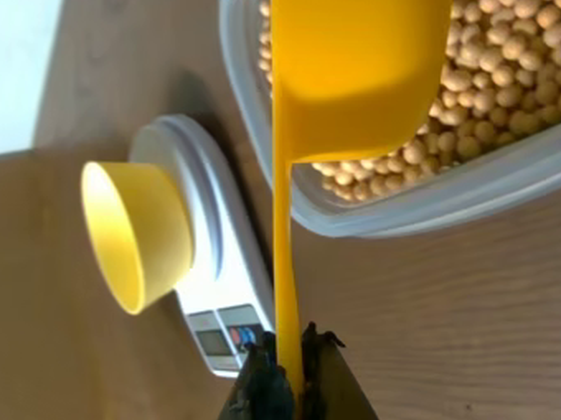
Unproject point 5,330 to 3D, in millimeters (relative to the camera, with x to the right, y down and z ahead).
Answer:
(-538, 236, 1048)

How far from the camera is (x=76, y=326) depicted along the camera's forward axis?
111.0cm

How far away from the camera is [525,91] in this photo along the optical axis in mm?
150

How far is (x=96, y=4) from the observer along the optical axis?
0.56 m

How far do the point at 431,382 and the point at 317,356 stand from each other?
0.22 meters

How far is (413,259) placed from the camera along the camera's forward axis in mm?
264

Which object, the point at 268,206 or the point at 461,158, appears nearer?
the point at 461,158

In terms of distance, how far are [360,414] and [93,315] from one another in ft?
3.22

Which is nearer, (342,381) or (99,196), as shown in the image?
(342,381)

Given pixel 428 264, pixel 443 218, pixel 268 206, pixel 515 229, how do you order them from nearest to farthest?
pixel 443 218 → pixel 515 229 → pixel 428 264 → pixel 268 206

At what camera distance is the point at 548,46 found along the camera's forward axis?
0.14m

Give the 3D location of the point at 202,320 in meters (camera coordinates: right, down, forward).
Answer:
(-0.067, 0.095, 0.463)

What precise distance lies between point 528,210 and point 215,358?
334 mm

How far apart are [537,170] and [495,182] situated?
1.1 cm

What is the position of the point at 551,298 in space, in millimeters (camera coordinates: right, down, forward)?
(104, 34, 207)

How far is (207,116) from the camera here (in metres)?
0.41

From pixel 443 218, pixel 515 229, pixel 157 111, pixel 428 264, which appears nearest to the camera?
pixel 443 218

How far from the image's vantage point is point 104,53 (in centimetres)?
57.4

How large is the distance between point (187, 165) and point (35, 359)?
2.849ft

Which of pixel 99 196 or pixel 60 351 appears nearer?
pixel 99 196

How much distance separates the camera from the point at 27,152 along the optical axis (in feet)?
3.73

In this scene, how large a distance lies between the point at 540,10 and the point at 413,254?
0.467ft

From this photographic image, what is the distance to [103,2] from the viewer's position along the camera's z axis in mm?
540
